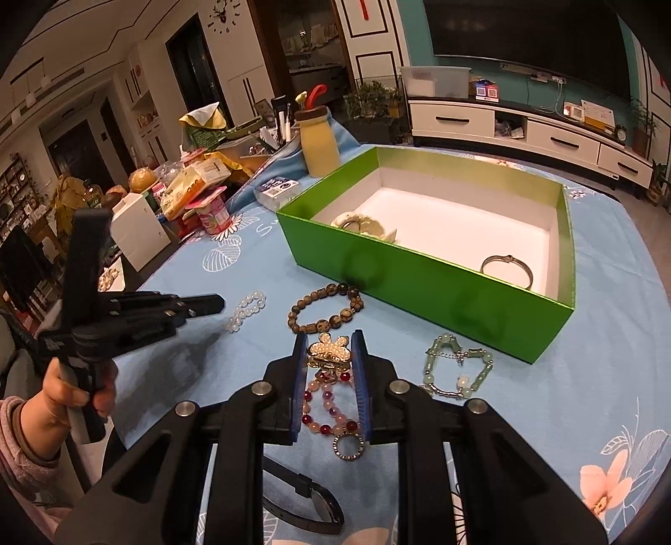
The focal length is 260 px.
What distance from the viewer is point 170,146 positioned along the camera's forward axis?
114.86 inches

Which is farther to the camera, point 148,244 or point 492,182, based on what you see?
point 148,244

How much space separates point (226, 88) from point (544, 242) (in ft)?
11.12

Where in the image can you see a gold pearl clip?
(329,352)

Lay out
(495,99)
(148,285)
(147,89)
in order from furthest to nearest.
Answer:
(147,89) > (495,99) > (148,285)

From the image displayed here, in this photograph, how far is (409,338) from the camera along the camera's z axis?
0.21 meters

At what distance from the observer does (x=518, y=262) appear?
22.7cm

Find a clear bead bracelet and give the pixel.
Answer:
(248, 308)

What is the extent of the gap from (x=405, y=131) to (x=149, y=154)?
13.308ft

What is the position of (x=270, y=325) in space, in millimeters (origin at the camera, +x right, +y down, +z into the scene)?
(-62, 52, 252)

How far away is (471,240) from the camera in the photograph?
270 mm

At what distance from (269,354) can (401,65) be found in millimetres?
2188

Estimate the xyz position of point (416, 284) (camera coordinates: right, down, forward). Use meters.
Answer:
(0.066, 0.009, 0.192)

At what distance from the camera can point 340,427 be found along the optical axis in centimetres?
15.9

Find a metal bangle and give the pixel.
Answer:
(505, 268)

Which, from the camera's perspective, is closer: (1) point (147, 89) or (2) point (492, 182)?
(2) point (492, 182)

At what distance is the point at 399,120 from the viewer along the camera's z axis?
1.69 m

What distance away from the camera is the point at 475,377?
0.548 ft

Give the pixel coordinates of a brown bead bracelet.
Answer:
(295, 312)

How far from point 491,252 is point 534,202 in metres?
0.10

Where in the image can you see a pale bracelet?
(360, 221)

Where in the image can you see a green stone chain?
[436, 356]

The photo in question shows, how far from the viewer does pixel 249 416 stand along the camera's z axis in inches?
2.57
